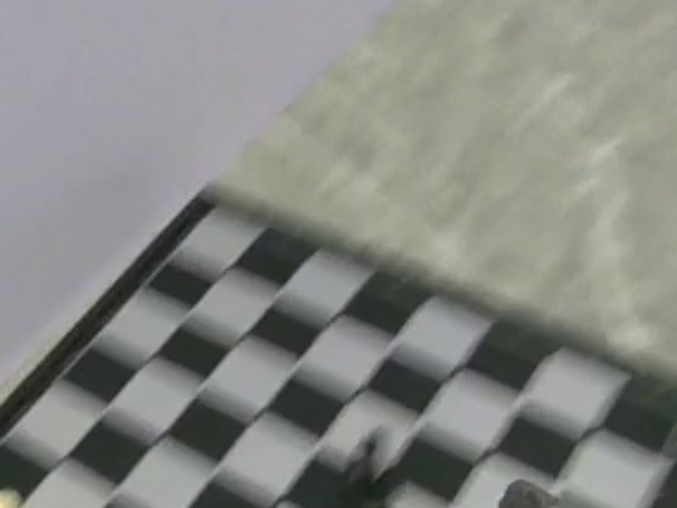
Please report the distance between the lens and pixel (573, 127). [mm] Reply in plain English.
Around 667 millimetres.
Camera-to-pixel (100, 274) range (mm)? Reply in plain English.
The depth is 595 millimetres.
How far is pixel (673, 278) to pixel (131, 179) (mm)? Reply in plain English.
~306 millimetres
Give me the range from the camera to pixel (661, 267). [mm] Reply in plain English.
It's 585 millimetres away.
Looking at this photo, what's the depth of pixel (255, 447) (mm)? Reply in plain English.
Roughly 494 millimetres from the viewpoint.
